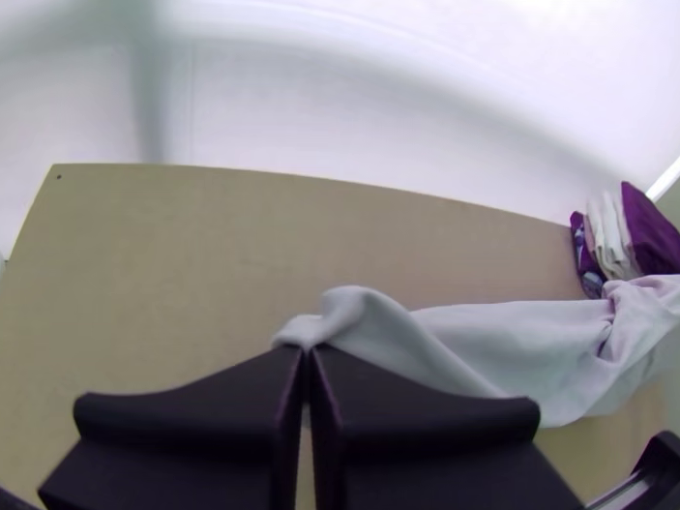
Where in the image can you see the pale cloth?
(492, 339)

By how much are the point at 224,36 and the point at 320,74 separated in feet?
0.43

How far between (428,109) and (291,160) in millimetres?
223

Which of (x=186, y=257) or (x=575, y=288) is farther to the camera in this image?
(x=575, y=288)

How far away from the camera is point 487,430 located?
0.04m

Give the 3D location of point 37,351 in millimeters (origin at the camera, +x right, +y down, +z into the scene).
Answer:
(-280, 91, 205)

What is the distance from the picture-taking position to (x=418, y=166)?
0.54 metres

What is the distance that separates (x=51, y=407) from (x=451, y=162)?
0.64 m

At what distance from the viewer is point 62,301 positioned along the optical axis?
0.24 m

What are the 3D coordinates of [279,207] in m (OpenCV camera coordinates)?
(-0.071, -0.056, 0.386)

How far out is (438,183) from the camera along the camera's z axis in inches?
22.71

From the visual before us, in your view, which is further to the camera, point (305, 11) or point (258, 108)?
point (258, 108)

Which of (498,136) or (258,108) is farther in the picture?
(498,136)

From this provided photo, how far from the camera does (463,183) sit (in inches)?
22.91

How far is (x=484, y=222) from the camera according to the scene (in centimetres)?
50.2

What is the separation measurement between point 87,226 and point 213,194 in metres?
0.16

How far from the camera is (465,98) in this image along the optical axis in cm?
43.2

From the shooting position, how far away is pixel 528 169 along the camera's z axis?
0.57 m
